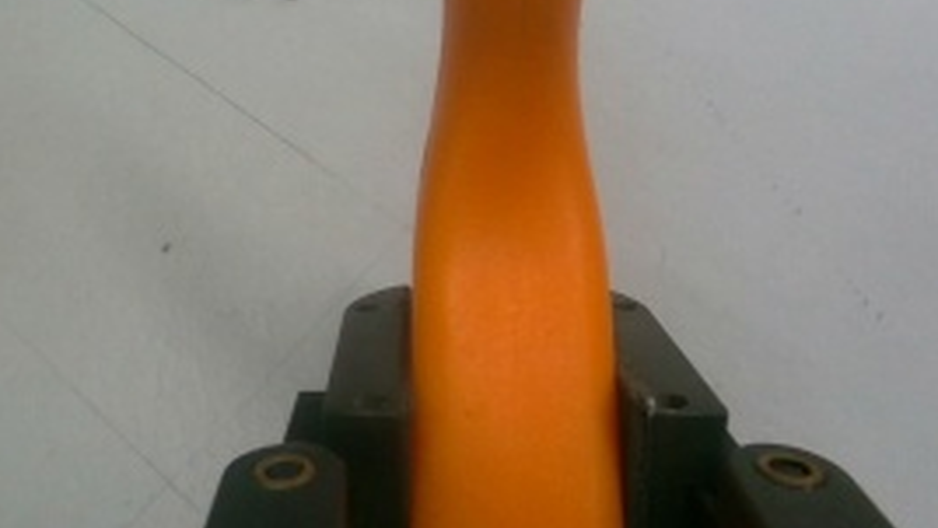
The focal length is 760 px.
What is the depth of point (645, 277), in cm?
20.5
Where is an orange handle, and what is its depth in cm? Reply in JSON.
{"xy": [519, 515], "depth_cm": 7.5}
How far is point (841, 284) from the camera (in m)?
0.201
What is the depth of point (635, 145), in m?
0.221
